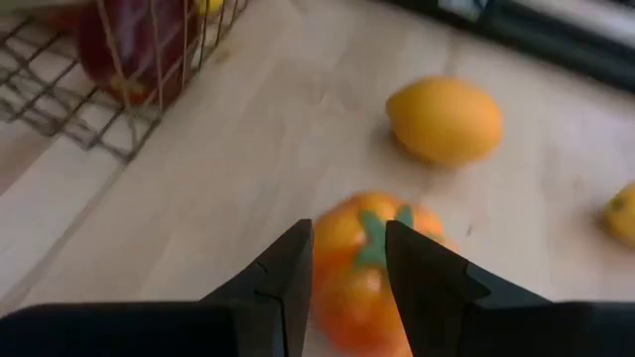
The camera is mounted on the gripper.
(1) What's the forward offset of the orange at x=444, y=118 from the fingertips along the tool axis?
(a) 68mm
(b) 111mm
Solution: (b) 111mm
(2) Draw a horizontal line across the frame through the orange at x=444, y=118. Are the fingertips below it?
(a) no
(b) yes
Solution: (b) yes
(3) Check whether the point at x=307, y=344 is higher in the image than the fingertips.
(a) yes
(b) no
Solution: (b) no
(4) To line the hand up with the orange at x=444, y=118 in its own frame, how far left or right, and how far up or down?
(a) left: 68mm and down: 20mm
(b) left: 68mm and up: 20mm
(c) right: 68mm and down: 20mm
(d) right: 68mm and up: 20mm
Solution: (d) right: 68mm and up: 20mm
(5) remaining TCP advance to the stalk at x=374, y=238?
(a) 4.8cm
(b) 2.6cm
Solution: (b) 2.6cm
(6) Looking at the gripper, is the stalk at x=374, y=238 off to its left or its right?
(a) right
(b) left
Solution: (a) right
